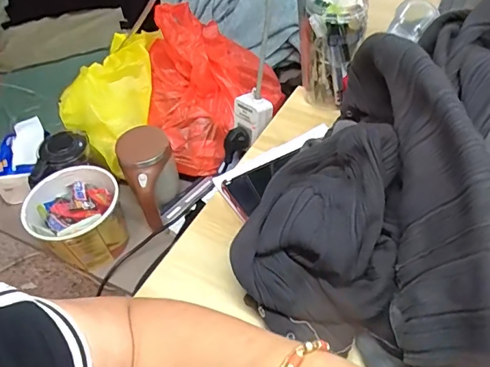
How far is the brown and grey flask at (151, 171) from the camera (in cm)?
76.3
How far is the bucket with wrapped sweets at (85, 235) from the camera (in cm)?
71.8
